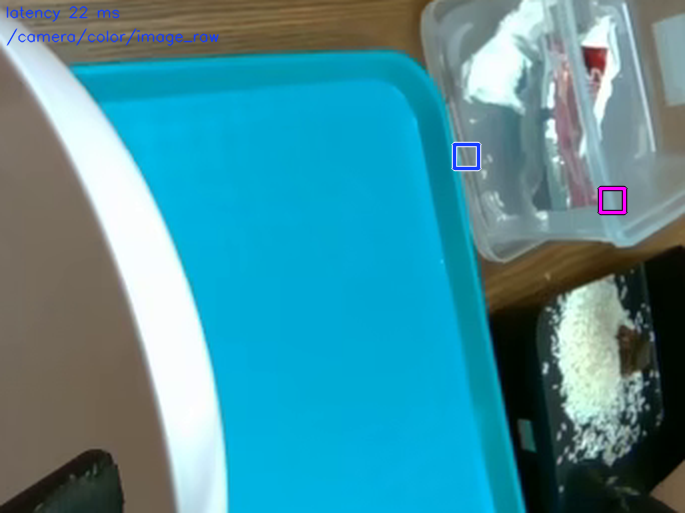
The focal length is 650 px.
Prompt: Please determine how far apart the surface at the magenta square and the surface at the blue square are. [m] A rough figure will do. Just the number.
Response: 0.11

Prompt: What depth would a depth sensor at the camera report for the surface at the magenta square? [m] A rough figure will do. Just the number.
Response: 0.38

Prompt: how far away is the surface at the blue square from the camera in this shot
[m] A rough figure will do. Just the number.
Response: 0.45

